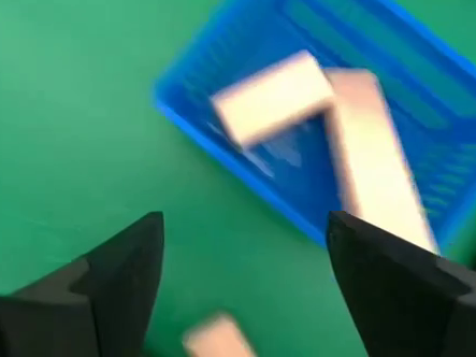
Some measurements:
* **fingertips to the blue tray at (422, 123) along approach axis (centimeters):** 10
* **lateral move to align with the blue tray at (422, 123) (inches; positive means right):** 5
